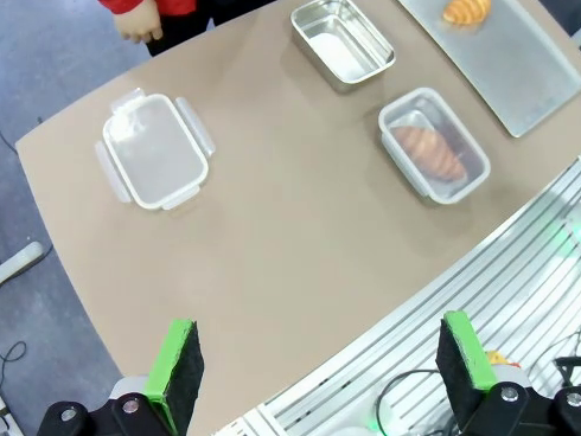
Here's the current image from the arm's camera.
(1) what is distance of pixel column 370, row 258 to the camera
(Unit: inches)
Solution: About 26.2 inches from the camera.
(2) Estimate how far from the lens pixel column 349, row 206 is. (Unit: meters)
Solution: Around 0.686 meters.
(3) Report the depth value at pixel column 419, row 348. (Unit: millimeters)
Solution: I'd say 773 millimeters.
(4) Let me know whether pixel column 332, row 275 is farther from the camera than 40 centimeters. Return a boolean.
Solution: true
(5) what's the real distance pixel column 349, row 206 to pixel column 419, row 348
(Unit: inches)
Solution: Around 12.6 inches, point to point.
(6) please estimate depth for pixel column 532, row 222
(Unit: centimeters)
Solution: 85.9 centimeters, roughly.
